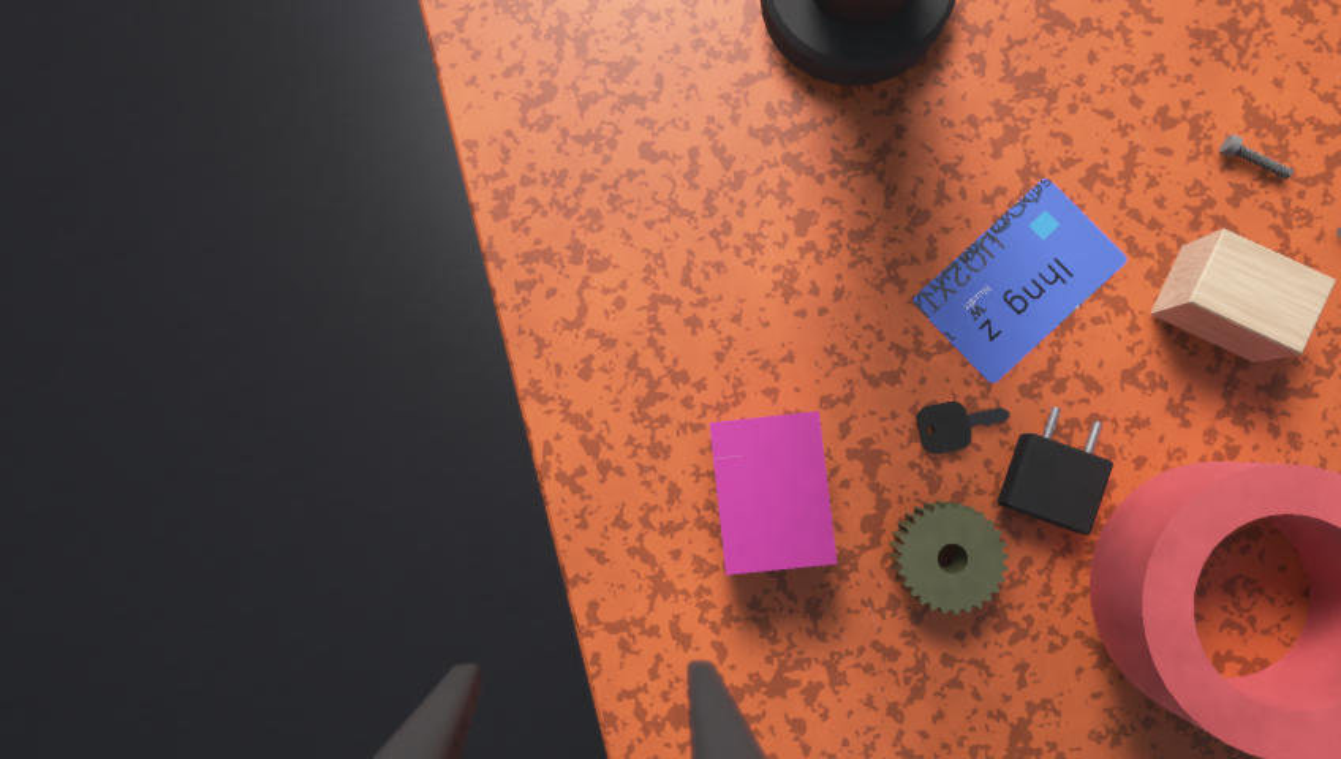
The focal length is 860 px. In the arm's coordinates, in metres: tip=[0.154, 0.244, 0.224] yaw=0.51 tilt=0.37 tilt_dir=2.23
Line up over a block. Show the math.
Block: at (772, 494)
Spot straight below the gripper: (679, 504)
Offset right in the picture ≈ 0.041 m
Offset up in the picture ≈ 0.006 m
Picture right, in the arm's axes = (cos(yaw), sin(yaw)) = (cos(0.51), sin(0.51)) = (0.873, 0.488)
Picture up, in the arm's axes = (-sin(yaw), cos(yaw)) = (-0.488, 0.873)
Move = offset right × picture right + offset up × picture up = 0.041 × (0.873, 0.488) + 0.006 × (-0.488, 0.873) = (0.033, 0.025) m
Target = tip + move = (0.154, 0.244) + (0.033, 0.025) = (0.187, 0.269) m
Length of the move = √(0.033² + 0.025²) = 0.041 m
Lined up before moving (within 0.02 m)? 0.041 ≥ 0.02, so no
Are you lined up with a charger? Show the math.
Charger: at (1057, 478)
Spot straight below the gripper: (679, 504)
Offset right in the picture ≈ 0.166 m
Offset up in the picture ≈ 0.010 m
Picture right, in the arm's axes = (cos(yaw), sin(yaw)) = (cos(0.51), sin(0.51)) = (0.873, 0.488)
Picture up, in the arm's axes = (-sin(yaw), cos(yaw)) = (-0.488, 0.873)
Move = offset right × picture right + offset up × picture up = 0.166 × (0.873, 0.488) + 0.010 × (-0.488, 0.873) = (0.140, 0.090) m
Target = tip + move = (0.154, 0.244) + (0.140, 0.090) = (0.294, 0.334) m
Length of the move = √(0.140² + 0.090²) = 0.166 m
Lined up (within 0.02 m)? 0.166 ≥ 0.02, so no
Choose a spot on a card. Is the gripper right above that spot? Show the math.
Card: at (1019, 280)
Spot straight below the gripper: (679, 504)
Offset right in the picture ≈ 0.159 m
Offset up in the picture ≈ 0.100 m
Picture right, in the arm's axes = (cos(yaw), sin(yaw)) = (cos(0.51), sin(0.51)) = (0.873, 0.488)
Picture up, in the arm's axes = (-sin(yaw), cos(yaw)) = (-0.488, 0.873)
Move = offset right × picture right + offset up × picture up = 0.159 × (0.873, 0.488) + 0.100 × (-0.488, 0.873) = (0.090, 0.165) m
Target = tip + move = (0.154, 0.244) + (0.090, 0.165) = (0.244, 0.409) m
Length of the move = √(0.090² + 0.165²) = 0.188 m
Lined up (within 0.02 m)? 0.188 ≥ 0.02, so no
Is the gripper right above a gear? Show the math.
Gear: at (968, 562)
Spot straight below the gripper: (679, 504)
Offset right in the picture ≈ 0.126 m
Offset up in the picture ≈ -0.026 m
Picture right, in the arm's axes = (cos(yaw), sin(yaw)) = (cos(0.51), sin(0.51)) = (0.873, 0.488)
Picture up, in the arm's axes = (-sin(yaw), cos(yaw)) = (-0.488, 0.873)
Move = offset right × picture right + offset up × picture up = 0.126 × (0.873, 0.488) + (-0.026) × (-0.488, 0.873) = (0.123, 0.039) m
Target = tip + move = (0.154, 0.244) + (0.123, 0.039) = (0.277, 0.283) m
Length of the move = √(0.123² + 0.039²) = 0.129 m
Lined up (within 0.02 m)? 0.129 ≥ 0.02, so no
